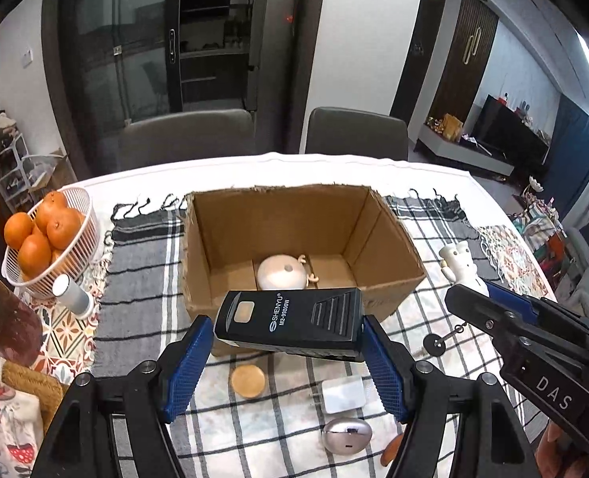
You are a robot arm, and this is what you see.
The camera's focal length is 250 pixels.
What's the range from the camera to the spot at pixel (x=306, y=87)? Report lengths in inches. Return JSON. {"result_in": 47.2}
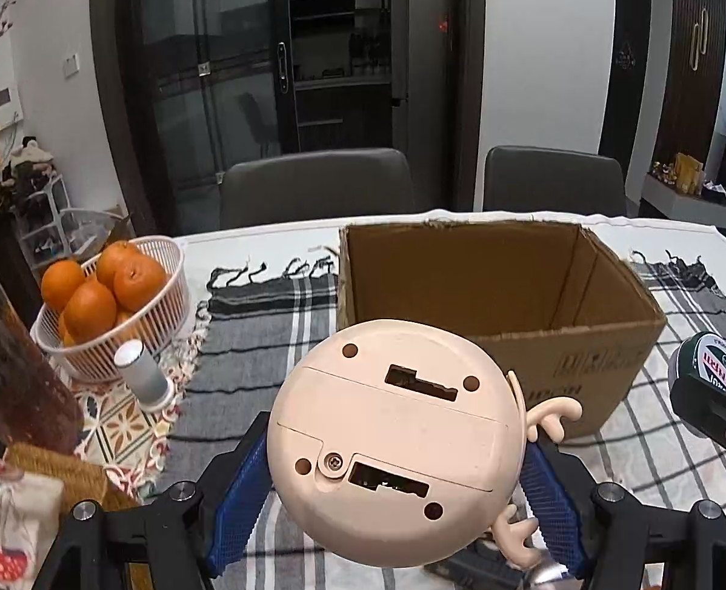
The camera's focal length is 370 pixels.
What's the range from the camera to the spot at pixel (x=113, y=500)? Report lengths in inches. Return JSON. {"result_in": 7.5}
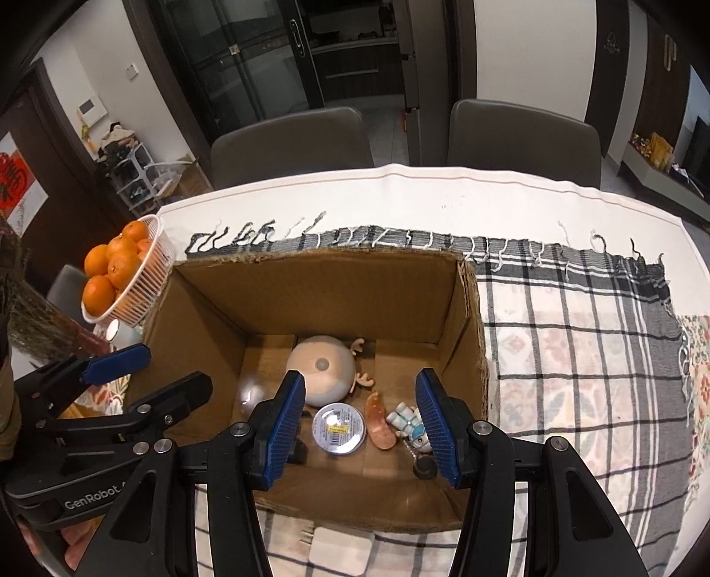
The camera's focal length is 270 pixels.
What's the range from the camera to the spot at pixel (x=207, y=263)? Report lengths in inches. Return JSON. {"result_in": 7.4}
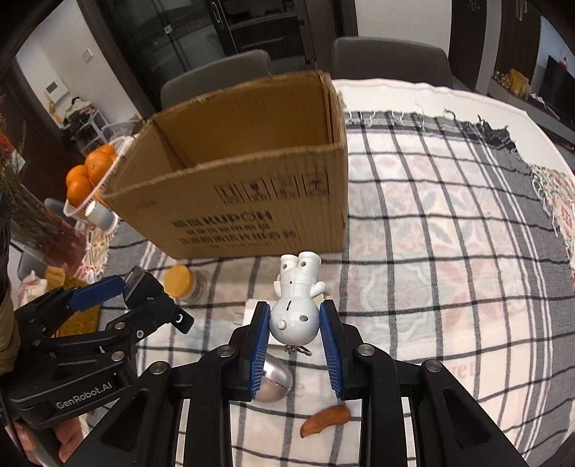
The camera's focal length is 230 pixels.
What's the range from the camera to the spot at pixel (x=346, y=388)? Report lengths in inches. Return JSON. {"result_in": 2.3}
